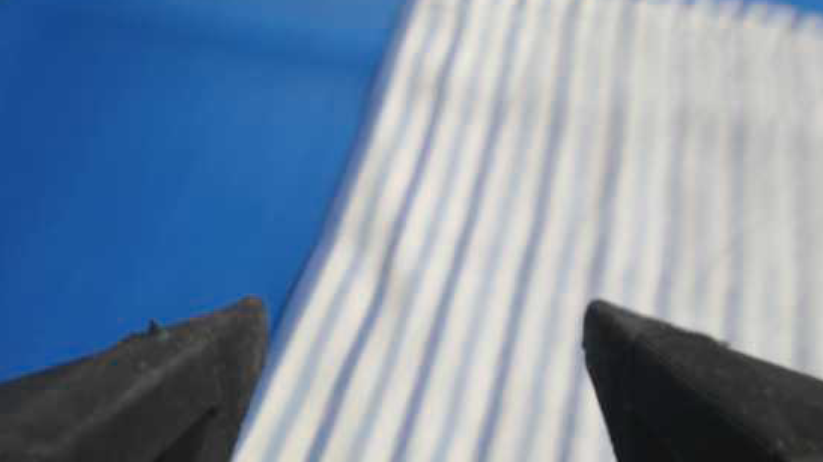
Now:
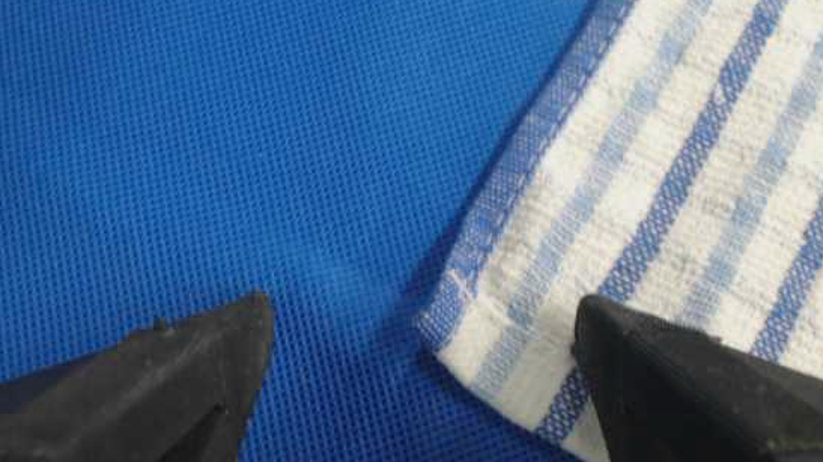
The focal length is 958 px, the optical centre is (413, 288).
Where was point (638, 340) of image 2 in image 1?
on the gripper
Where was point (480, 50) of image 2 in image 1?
hidden
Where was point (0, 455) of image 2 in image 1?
on the gripper
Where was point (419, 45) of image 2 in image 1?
hidden
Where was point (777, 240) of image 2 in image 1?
out of view
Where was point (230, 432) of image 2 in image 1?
on the gripper
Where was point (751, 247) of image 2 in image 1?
out of view
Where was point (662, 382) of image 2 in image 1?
on the gripper
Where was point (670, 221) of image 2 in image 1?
out of view
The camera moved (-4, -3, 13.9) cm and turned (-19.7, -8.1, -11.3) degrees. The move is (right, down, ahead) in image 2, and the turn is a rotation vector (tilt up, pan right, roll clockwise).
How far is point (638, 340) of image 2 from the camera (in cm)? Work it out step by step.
In image 1: it moves with the camera, so can't triangulate
Depth ≈ 13.3 cm
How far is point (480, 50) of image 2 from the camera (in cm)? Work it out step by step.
In image 1: hidden, so can't triangulate
Depth ≈ 18.1 cm
